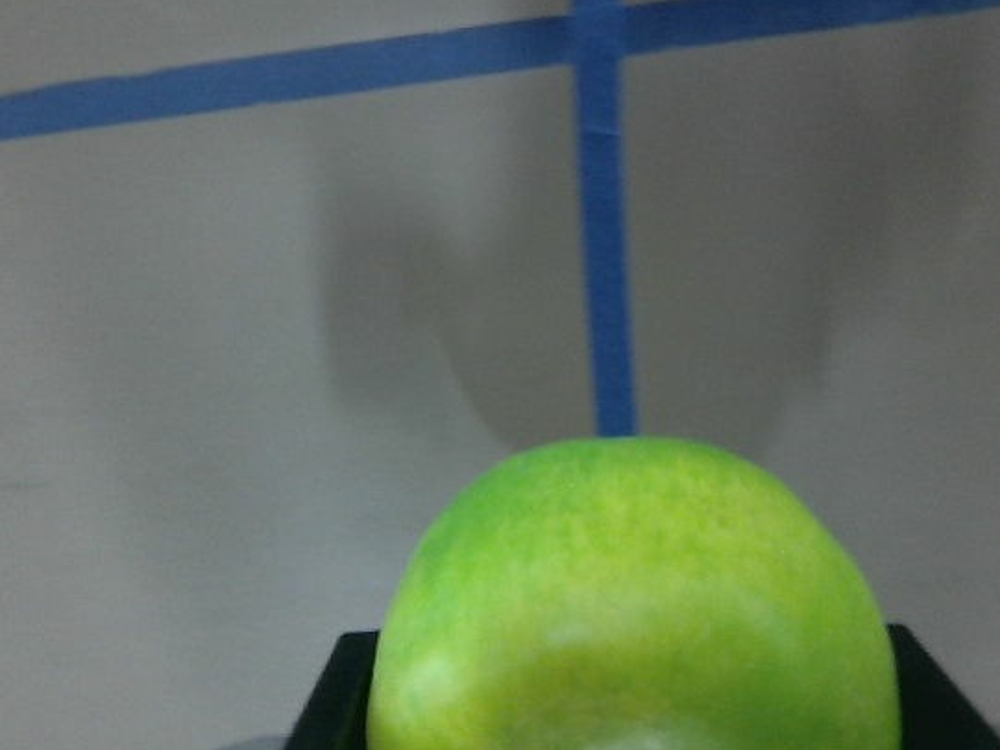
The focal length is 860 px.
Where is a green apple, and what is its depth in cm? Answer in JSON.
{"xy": [623, 612], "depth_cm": 12.1}
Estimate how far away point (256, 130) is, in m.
0.190
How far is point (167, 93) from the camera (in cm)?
18.6
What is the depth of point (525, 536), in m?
0.130
